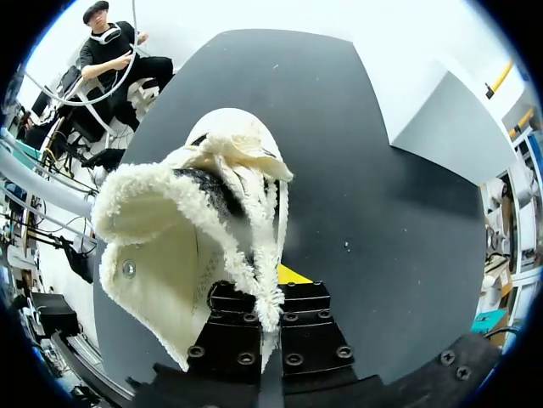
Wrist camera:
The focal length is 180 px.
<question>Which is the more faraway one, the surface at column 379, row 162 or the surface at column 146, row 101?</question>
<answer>the surface at column 146, row 101</answer>
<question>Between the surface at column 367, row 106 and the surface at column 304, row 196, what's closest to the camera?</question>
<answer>the surface at column 304, row 196</answer>
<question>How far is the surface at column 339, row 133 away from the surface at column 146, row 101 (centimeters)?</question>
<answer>185.7 centimetres</answer>
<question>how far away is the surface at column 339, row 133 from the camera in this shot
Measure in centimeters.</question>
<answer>19.9 centimetres</answer>
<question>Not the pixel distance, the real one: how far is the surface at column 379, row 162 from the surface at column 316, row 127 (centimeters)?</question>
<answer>9.0 centimetres</answer>
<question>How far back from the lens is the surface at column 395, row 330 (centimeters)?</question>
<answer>12.8 centimetres</answer>
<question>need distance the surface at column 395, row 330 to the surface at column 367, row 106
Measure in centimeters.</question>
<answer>30.6 centimetres</answer>
